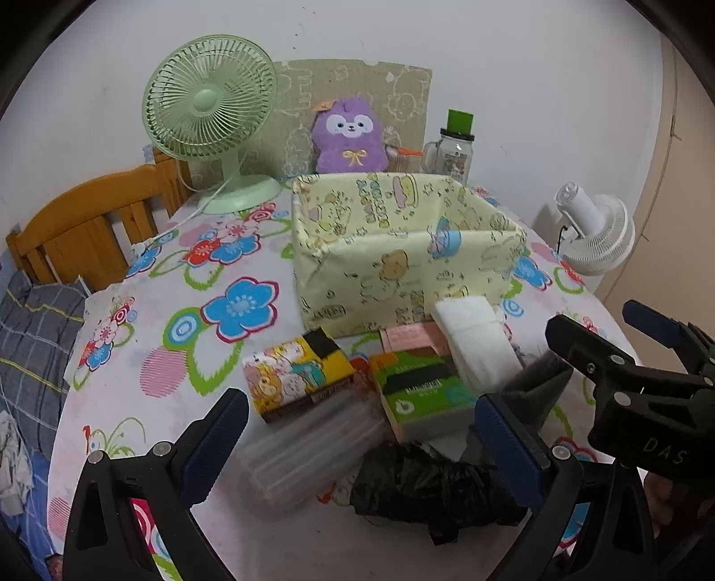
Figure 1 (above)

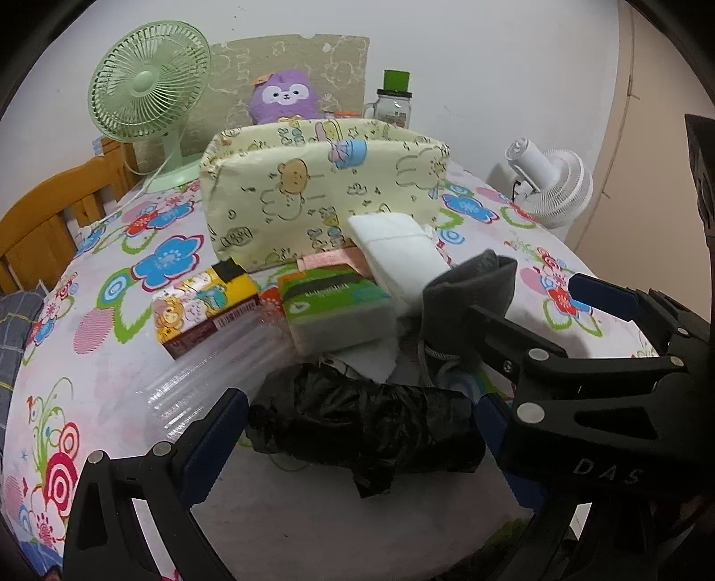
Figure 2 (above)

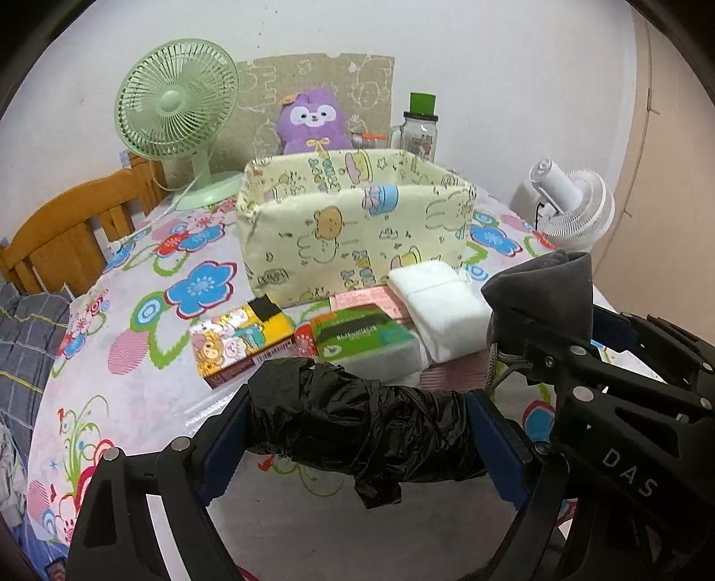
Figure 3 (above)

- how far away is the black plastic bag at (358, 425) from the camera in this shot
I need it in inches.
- 3.7 inches
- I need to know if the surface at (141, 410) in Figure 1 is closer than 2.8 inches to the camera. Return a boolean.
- False
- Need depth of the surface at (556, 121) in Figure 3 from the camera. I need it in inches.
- 21.8 inches
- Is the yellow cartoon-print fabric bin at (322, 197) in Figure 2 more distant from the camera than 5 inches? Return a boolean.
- True
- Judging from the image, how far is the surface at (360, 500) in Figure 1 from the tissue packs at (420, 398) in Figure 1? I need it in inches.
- 2.8 inches
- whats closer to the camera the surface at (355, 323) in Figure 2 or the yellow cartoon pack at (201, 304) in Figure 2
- The surface at (355, 323) in Figure 2
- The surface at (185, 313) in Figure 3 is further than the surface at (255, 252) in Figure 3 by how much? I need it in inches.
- 1.7 inches
